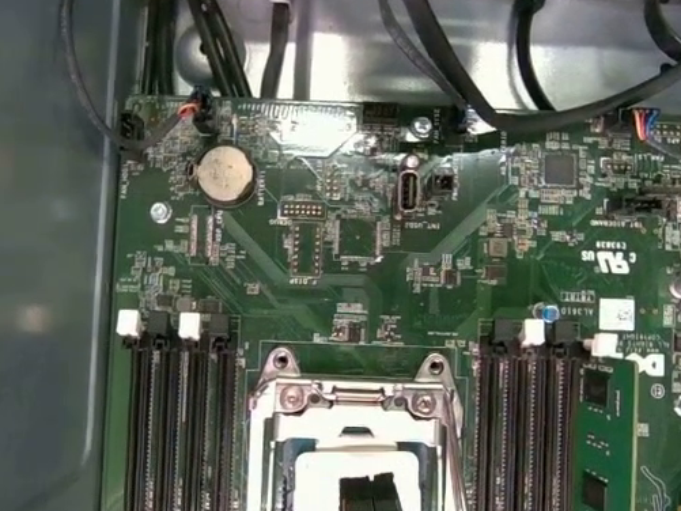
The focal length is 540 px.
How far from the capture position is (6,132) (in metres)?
0.134

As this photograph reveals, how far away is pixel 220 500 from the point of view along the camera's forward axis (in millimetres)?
187

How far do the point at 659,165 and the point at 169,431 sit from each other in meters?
0.205

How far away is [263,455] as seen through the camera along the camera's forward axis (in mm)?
188

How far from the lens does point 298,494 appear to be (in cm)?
17.9

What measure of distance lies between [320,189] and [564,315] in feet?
0.331

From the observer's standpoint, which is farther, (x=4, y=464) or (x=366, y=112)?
(x=366, y=112)

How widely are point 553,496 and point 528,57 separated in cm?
16.3

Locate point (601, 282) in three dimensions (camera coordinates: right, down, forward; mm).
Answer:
(96, 10, 198)

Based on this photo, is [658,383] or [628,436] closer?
[628,436]

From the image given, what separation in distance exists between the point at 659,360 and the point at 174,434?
0.585ft

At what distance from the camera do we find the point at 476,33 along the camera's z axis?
8.66 inches

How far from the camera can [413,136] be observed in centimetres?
20.2

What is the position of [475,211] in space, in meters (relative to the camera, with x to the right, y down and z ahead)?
(0.049, -0.016, 0.200)

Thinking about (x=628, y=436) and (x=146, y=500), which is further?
(x=146, y=500)

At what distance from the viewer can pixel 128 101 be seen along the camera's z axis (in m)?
0.202

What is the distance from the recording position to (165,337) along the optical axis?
18.1 centimetres
